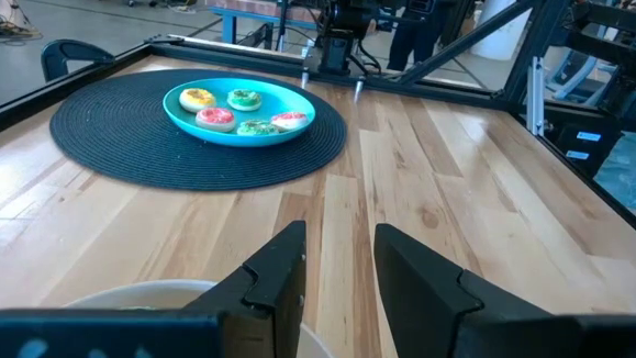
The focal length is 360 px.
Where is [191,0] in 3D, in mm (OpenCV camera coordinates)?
(-1731, -2447, 4822)

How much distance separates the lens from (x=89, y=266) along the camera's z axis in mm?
258

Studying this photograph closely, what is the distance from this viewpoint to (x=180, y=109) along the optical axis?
1.595 ft

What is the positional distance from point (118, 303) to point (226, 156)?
233mm

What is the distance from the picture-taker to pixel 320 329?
0.798 feet

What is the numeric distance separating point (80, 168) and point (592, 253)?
0.53m

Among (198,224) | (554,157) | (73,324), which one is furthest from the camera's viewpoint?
(554,157)

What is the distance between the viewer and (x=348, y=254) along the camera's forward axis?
309mm

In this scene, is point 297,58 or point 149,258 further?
point 297,58

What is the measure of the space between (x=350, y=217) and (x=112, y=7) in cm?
539.2

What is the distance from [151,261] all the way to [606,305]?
379 millimetres

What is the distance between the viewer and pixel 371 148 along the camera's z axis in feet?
1.61

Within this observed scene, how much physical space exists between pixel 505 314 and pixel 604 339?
0.02 metres

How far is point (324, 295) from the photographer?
268mm

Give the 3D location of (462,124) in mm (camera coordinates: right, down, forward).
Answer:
(256, -96, 628)

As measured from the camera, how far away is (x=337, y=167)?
17.08 inches

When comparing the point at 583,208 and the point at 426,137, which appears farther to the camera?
the point at 426,137

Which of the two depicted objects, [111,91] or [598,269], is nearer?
[598,269]

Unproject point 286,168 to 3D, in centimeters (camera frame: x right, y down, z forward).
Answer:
(-3.7, -1.2, 41.0)

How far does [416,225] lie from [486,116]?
426 millimetres

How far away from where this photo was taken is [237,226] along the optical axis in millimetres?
319

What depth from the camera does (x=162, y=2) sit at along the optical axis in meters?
4.79

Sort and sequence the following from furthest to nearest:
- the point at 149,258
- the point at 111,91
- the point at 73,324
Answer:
the point at 111,91, the point at 149,258, the point at 73,324
